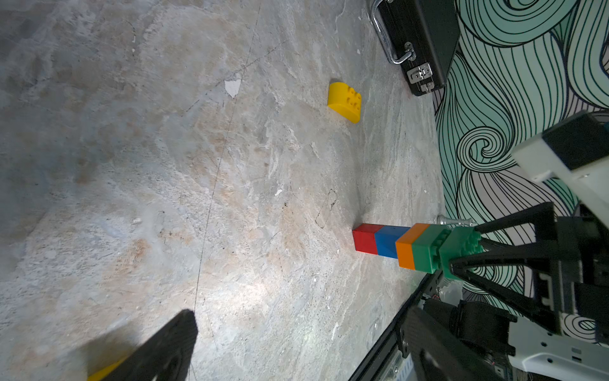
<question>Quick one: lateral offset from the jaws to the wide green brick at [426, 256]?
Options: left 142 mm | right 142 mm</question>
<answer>right 142 mm</answer>
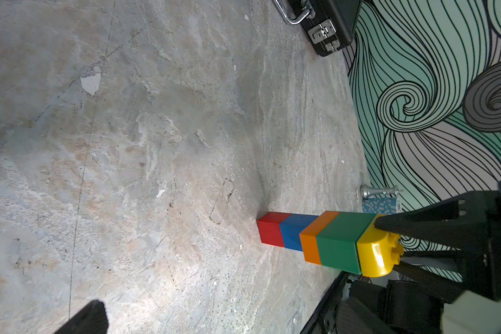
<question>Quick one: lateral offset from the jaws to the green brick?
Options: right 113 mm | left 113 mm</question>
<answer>right 113 mm</answer>
